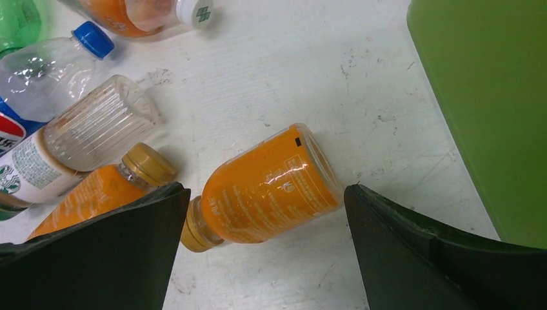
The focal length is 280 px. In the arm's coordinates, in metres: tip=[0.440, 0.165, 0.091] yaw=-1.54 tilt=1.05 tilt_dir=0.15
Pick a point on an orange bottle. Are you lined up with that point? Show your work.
Orange bottle: at (272, 188)
Where the gripper would land if lowered straight down: (273, 190)
Offset right in the image ~ -0.001 m
Offset up in the image ~ 0.001 m
Image right, in the arm's axes = (cos(yaw), sin(yaw)) = (cos(-1.54), sin(-1.54)) = (0.031, -1.000)
Image up, in the arm's axes = (-sin(yaw), cos(yaw)) = (1.000, 0.031)
Move = offset right * image right + offset up * image up = -0.001 * (0.031, -1.000) + 0.001 * (1.000, 0.031) = (0.001, 0.001) m
Target = tip + move = (0.440, 0.165) + (0.001, 0.001) = (0.441, 0.166) m
Length of the move = sqrt(0.001**2 + 0.001**2) = 0.001 m
Lined up (within 0.02 m)? 0.001 < 0.02, so yes
